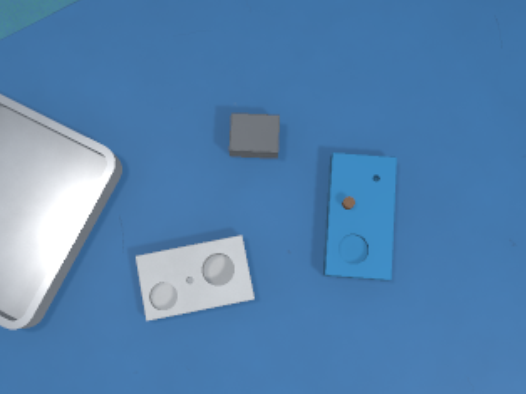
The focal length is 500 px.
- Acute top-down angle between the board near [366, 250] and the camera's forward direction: 3°
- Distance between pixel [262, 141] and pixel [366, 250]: 12 centimeters
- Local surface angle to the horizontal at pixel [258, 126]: 0°
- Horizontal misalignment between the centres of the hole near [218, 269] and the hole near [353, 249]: 11 centimeters
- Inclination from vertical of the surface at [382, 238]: 90°
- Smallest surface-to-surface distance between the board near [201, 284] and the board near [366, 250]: 6 centimeters
